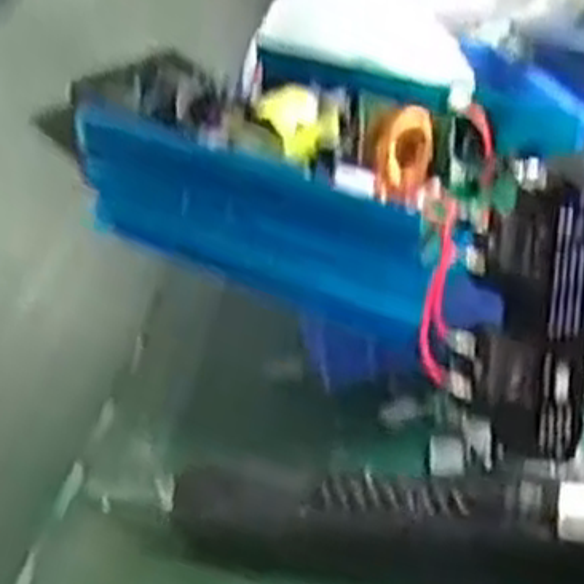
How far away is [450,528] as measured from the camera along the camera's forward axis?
0.436 m

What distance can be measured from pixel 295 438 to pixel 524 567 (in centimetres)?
17.6

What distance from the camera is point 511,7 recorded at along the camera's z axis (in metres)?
0.970

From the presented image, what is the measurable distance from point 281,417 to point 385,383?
0.189 ft

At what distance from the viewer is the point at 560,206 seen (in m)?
0.524

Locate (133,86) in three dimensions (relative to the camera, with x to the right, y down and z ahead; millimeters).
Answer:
(-86, -111, 647)

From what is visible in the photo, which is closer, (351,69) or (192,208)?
(192,208)

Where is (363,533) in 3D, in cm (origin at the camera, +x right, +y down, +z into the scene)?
(2.8, 9.4, 44.4)

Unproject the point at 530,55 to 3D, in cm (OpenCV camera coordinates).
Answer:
(15.4, -15.3, 74.8)

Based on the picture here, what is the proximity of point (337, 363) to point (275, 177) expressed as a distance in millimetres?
106

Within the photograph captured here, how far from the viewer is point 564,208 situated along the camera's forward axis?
52.1cm

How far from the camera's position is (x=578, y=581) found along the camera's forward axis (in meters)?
0.430

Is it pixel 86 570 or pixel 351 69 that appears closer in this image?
pixel 86 570

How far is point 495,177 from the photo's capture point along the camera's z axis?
57.4cm

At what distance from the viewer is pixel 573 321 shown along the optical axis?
479 mm

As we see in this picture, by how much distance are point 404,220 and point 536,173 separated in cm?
6.7

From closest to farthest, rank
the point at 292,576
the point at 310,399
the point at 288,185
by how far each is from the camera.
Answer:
1. the point at 292,576
2. the point at 288,185
3. the point at 310,399

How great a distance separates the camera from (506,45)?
2.614 feet

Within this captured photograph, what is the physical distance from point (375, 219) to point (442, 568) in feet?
0.488

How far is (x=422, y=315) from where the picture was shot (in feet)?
1.608

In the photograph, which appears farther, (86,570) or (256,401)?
(256,401)

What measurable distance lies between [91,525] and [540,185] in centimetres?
24.8

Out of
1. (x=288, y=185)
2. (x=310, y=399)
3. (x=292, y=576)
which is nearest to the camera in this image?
(x=292, y=576)
